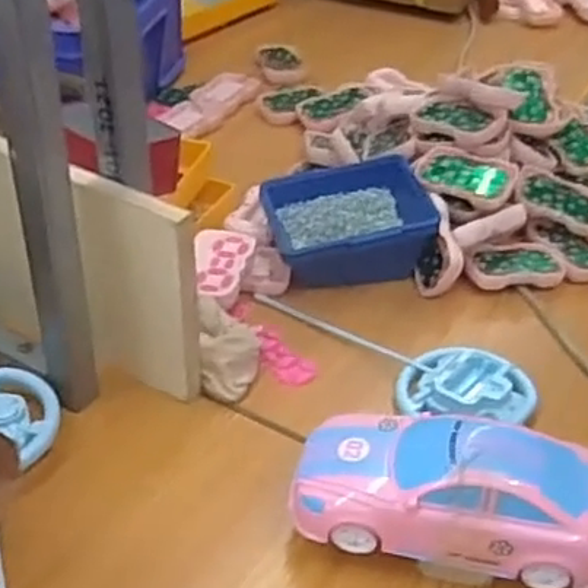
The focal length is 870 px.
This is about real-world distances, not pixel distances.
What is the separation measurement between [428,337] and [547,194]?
0.663ft

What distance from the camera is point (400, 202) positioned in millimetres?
805

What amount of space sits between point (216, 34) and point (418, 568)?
88.3 centimetres

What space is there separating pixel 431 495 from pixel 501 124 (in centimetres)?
43.1

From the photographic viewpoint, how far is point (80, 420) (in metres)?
0.62

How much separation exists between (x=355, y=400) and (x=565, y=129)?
401 mm

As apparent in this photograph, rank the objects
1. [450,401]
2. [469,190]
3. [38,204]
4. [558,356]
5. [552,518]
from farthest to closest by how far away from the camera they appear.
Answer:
[469,190], [558,356], [450,401], [38,204], [552,518]

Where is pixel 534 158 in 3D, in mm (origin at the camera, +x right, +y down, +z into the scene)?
(239, -135, 863)

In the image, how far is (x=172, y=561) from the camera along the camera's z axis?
546 millimetres

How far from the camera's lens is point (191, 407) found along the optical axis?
0.64 m

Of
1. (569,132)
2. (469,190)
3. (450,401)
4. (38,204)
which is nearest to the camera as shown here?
(38,204)

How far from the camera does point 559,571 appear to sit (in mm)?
488

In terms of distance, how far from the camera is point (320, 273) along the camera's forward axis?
2.504 feet

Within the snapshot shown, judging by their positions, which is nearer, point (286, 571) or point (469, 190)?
point (286, 571)

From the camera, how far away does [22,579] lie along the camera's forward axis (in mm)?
514

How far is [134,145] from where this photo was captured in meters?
0.58

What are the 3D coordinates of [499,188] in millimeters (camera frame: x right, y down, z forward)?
(188, -96, 793)

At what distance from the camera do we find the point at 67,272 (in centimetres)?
57.1

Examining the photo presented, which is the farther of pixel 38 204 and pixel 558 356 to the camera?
pixel 558 356

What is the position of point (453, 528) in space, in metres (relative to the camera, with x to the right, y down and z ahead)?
(0.091, 0.134, 0.490)

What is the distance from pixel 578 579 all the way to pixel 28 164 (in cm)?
39.8

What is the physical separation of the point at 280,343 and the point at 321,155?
25.1 centimetres

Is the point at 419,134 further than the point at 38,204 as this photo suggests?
Yes
